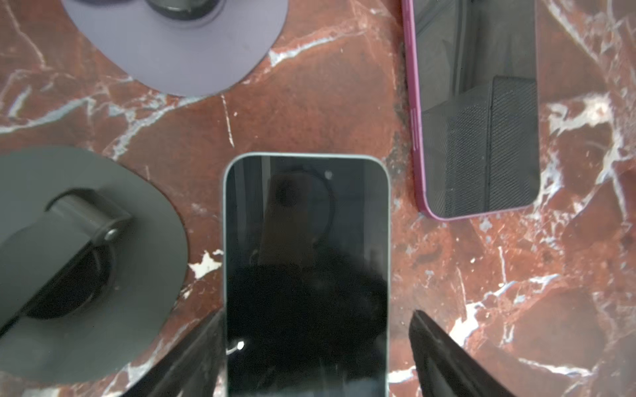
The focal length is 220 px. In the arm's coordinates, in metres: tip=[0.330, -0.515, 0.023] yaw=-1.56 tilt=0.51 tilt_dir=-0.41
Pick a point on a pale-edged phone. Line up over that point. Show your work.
Pale-edged phone: pixel (306, 275)
Going straight down, the gripper lands at: (316, 321)
Error right in the image ≈ -0.004 m
Error up in the image ≈ 0.019 m
Image right, in the arm's axes = (cos(yaw), sin(yaw)) = (cos(-1.56), sin(-1.56)) = (0.011, -1.000)
Image up, in the arm's axes = (-sin(yaw), cos(yaw)) = (1.000, 0.011)
Move = error right * image right + error up * image up = -0.004 * (0.011, -1.000) + 0.019 * (1.000, 0.011) = (0.019, 0.004) m
New position = tip + move = (0.330, -0.515) + (0.019, 0.004) = (0.349, -0.511) m
Length of the move = sqrt(0.019^2 + 0.004^2) = 0.019 m
Lined up already (within 0.02 m)? 0.019 < 0.02, so yes
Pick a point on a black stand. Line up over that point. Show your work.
Black stand: pixel (86, 257)
Going straight down, the gripper lands at: (316, 321)
Error right in the image ≈ -0.084 m
Error up in the image ≈ 0.031 m
Image right, in the arm's axes = (cos(yaw), sin(yaw)) = (cos(-1.56), sin(-1.56)) = (0.011, -1.000)
Image up, in the arm's axes = (-sin(yaw), cos(yaw)) = (1.000, 0.011)
Move = error right * image right + error up * image up = -0.084 * (0.011, -1.000) + 0.031 * (1.000, 0.011) = (0.030, 0.084) m
New position = tip + move = (0.330, -0.515) + (0.030, 0.084) = (0.360, -0.431) m
Length of the move = sqrt(0.030^2 + 0.084^2) = 0.089 m
Lined up already (within 0.02 m)? 0.089 >= 0.02, so no
